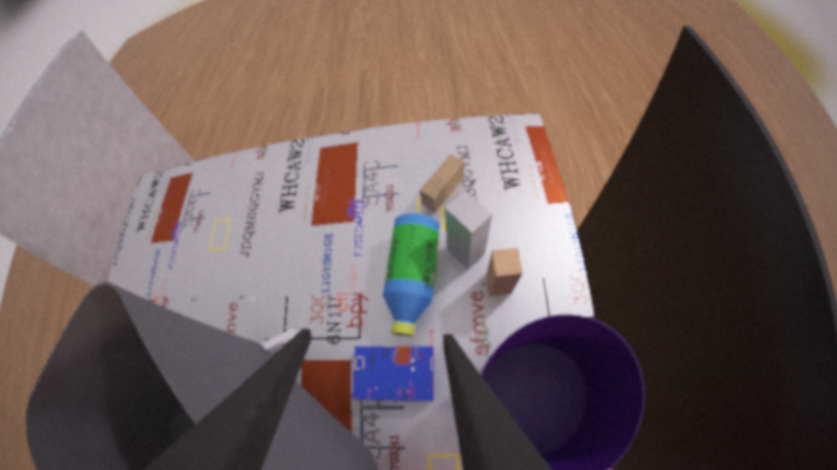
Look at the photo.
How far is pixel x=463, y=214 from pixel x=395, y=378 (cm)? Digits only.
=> 21.5
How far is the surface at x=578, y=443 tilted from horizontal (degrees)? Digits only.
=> 84
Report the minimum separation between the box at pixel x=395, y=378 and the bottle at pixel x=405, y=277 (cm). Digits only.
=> 1.4
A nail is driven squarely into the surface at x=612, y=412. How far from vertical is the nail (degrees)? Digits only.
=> 87
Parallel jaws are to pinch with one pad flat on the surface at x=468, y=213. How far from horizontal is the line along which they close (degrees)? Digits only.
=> 89
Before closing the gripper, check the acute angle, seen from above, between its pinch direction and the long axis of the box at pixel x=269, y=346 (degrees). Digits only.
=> 27
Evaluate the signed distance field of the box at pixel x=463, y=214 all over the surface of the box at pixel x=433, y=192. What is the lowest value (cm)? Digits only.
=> 5.6
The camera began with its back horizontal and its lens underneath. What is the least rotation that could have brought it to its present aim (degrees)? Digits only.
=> 26
